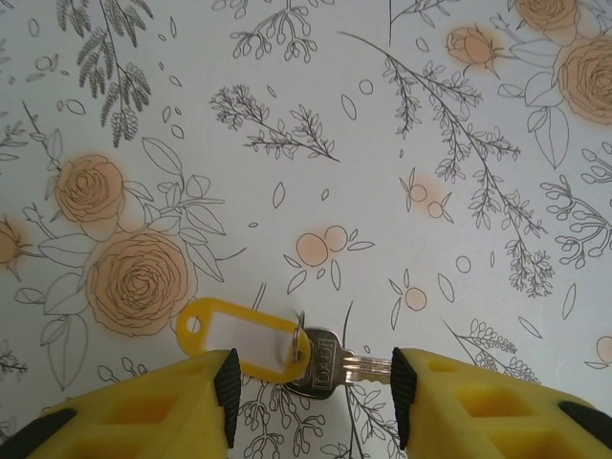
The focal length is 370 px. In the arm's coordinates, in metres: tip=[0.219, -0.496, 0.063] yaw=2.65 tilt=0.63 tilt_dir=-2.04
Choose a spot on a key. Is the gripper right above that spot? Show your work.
Key: at (335, 365)
Where the gripper would land: (317, 346)
Gap right in the image: about 0.007 m
Gap up in the image: about -0.007 m
Image right, in the arm's axes = (cos(yaw), sin(yaw)) = (cos(2.65), sin(2.65)) = (-0.882, 0.472)
Image up, in the arm's axes = (-sin(yaw), cos(yaw)) = (-0.472, -0.882)
Move = gap right * image right + gap up * image up = 0.007 * (-0.882, 0.472) + (-0.007) * (-0.472, -0.882) = (-0.003, 0.009) m
New position = tip + move = (0.219, -0.496) + (-0.003, 0.009) = (0.216, -0.487) m
Distance to move = sqrt((-0.003)^2 + 0.009^2) = 0.009 m
Lined up (within 0.02 m)? 0.009 < 0.02, so yes
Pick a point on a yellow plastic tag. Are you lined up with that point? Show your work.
Yellow plastic tag: at (211, 324)
Where the gripper would land: (317, 346)
Gap right in the image: about -0.038 m
Gap up in the image: about 0.008 m
Image right, in the arm's axes = (cos(yaw), sin(yaw)) = (cos(2.65), sin(2.65)) = (-0.882, 0.472)
Image up, in the arm's axes = (-sin(yaw), cos(yaw)) = (-0.472, -0.882)
Move = gap right * image right + gap up * image up = -0.038 * (-0.882, 0.472) + 0.008 * (-0.472, -0.882) = (0.030, -0.025) m
New position = tip + move = (0.219, -0.496) + (0.030, -0.025) = (0.249, -0.521) m
Distance to move = sqrt(0.030^2 + (-0.025)^2) = 0.039 m
Lined up (within 0.02 m)? 0.039 >= 0.02, so no
